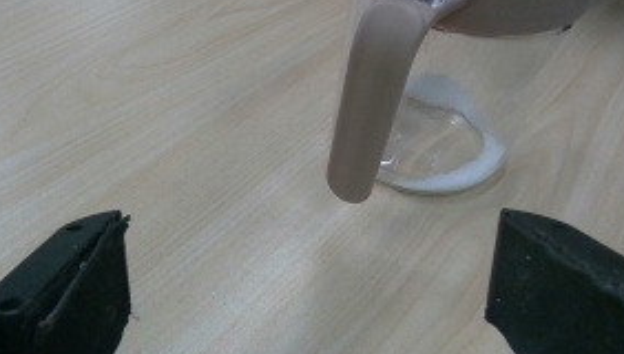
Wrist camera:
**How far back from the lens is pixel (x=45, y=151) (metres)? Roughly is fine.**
0.21

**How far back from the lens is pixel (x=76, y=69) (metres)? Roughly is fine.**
0.25

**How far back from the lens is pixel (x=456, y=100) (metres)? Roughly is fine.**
0.18

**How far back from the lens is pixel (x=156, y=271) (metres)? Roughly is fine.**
0.17

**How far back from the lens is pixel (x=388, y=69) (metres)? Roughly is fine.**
0.14

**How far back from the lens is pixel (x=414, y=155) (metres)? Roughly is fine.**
0.19

